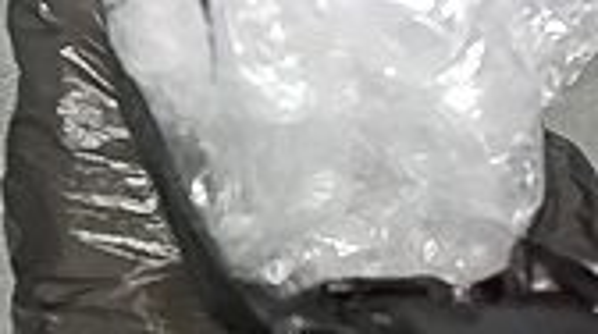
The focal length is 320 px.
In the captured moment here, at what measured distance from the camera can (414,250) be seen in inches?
5.40

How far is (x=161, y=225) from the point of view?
14.9 centimetres
